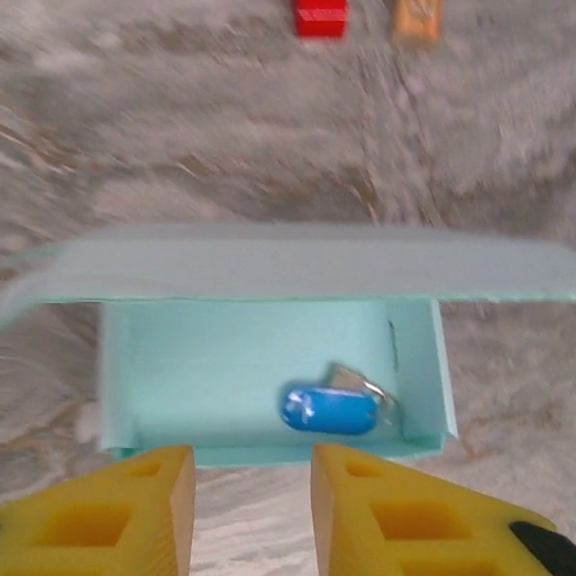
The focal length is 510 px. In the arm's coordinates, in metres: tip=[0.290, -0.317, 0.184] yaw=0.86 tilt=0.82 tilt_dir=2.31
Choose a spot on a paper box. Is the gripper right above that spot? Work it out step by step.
Paper box: pixel (212, 359)
Going straight down, the gripper lands at: (206, 475)
Offset right in the picture ≈ 0.002 m
Offset up in the picture ≈ 0.056 m
Picture right, in the arm's axes = (cos(yaw), sin(yaw)) = (cos(0.86), sin(0.86)) = (0.652, 0.758)
Picture up, in the arm's axes = (-sin(yaw), cos(yaw)) = (-0.758, 0.652)
Move = offset right * picture right + offset up * picture up = 0.002 * (0.652, 0.758) + 0.056 * (-0.758, 0.652) = (-0.041, 0.038) m
New position = tip + move = (0.290, -0.317) + (-0.041, 0.038) = (0.249, -0.279) m
Distance to move = sqrt((-0.041)^2 + 0.038^2) = 0.056 m
Lined up (within 0.02 m)? 0.056 >= 0.02, so no
